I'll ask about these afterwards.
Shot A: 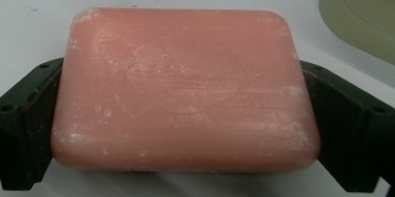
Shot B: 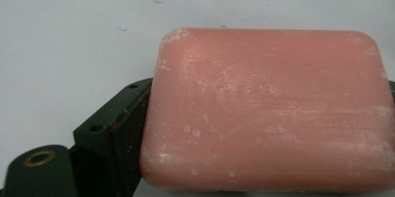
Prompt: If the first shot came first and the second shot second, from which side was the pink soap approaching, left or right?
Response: left

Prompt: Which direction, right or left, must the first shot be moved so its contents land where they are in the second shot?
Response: right

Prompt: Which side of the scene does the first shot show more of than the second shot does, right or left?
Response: right

